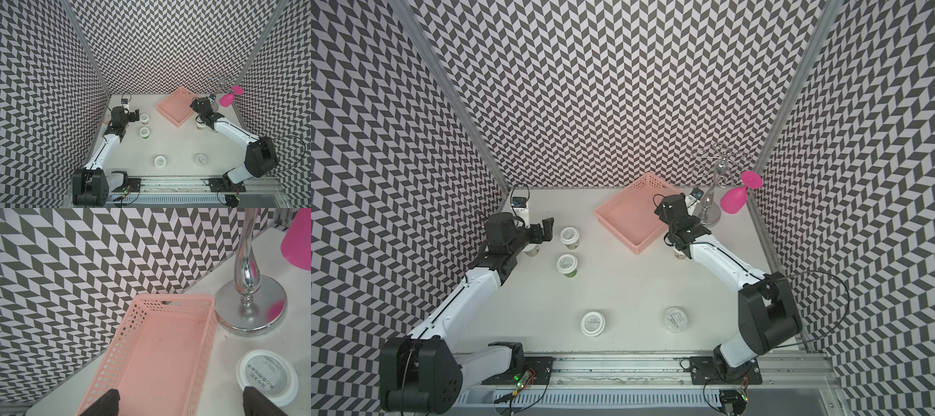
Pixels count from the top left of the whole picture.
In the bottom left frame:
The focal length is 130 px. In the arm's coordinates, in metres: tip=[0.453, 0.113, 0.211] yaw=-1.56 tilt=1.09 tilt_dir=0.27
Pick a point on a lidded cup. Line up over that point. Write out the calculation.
Lidded cup: pixel (266, 374)
Where the gripper would land: (221, 401)
Offset right in the image ≈ 0.078 m
Offset up in the image ≈ 0.028 m
Image right, in the arm's axes = (cos(yaw), sin(yaw)) = (cos(-1.56), sin(-1.56)) = (0.011, -1.000)
Image up, in the arm's axes = (-sin(yaw), cos(yaw)) = (1.000, 0.011)
Move = offset right * image right + offset up * image up = 0.078 * (0.011, -1.000) + 0.028 * (1.000, 0.011) = (0.029, -0.078) m
New position = tip + move = (0.453, 0.113) + (0.029, -0.078) = (0.482, 0.035) m
Distance to move = sqrt(0.029^2 + (-0.078)^2) = 0.083 m
Lined up already (within 0.02 m)? 0.083 >= 0.02, so no
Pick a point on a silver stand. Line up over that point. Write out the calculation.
Silver stand: pixel (251, 310)
Where the gripper would land: (221, 401)
Offset right in the image ≈ 0.097 m
Offset up in the image ≈ 0.158 m
Image right, in the arm's axes = (cos(yaw), sin(yaw)) = (cos(-1.56), sin(-1.56)) = (0.011, -1.000)
Image up, in the arm's axes = (-sin(yaw), cos(yaw)) = (1.000, 0.011)
Move = offset right * image right + offset up * image up = 0.097 * (0.011, -1.000) + 0.158 * (1.000, 0.011) = (0.159, -0.095) m
New position = tip + move = (0.453, 0.113) + (0.159, -0.095) = (0.612, 0.018) m
Distance to move = sqrt(0.159^2 + (-0.095)^2) = 0.185 m
Lined up already (within 0.02 m)? 0.185 >= 0.02, so no
